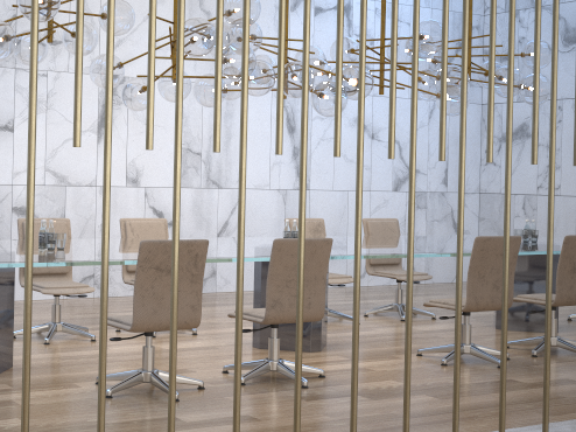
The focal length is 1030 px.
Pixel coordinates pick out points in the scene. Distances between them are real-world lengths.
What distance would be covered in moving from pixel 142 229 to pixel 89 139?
2380 millimetres

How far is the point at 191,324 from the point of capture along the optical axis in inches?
259

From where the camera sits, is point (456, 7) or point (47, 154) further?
point (456, 7)

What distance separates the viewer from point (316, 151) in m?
13.2

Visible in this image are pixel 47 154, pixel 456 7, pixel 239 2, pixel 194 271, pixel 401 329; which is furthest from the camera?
pixel 456 7

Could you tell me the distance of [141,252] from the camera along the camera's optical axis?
6277 mm

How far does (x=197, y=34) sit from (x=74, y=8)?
443 cm

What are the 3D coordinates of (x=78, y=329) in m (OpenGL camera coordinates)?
(-1.74, -0.95, -8.54)

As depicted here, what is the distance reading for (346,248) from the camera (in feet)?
28.1

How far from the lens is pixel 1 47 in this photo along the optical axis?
6652 mm

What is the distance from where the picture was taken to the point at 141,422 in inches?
229

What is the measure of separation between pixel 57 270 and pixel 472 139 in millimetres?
7731

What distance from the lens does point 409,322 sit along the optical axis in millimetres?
3726

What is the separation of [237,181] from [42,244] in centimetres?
538

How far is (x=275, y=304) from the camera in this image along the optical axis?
22.8ft

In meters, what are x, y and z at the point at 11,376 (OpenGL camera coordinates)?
(-1.88, -1.09, -6.90)

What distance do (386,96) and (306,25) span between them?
34.8 ft

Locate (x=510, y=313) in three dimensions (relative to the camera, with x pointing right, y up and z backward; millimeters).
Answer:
(2083, -916, -10154)

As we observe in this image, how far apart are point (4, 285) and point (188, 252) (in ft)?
4.78

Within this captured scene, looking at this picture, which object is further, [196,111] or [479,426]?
[196,111]

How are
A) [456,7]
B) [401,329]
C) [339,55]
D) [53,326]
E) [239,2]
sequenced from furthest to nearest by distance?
[456,7], [401,329], [53,326], [239,2], [339,55]

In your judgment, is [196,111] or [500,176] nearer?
[196,111]

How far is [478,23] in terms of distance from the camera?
14.9 m
